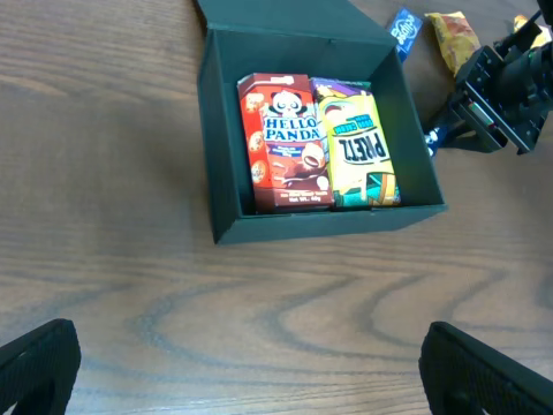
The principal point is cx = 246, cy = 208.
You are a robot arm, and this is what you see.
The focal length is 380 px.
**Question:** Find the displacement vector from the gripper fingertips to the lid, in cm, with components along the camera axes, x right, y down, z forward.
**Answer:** (8.9, -23.6, 30.3)

